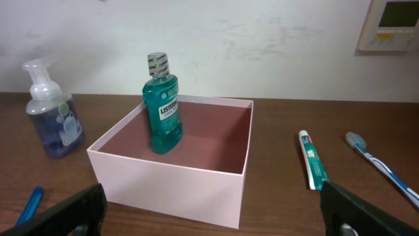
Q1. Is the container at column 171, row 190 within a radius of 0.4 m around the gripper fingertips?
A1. Yep.

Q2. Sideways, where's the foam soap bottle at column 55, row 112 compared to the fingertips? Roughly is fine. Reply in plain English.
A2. That's 0.26 m to the left.

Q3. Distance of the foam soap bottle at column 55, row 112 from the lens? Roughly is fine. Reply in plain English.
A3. Its depth is about 0.36 m.

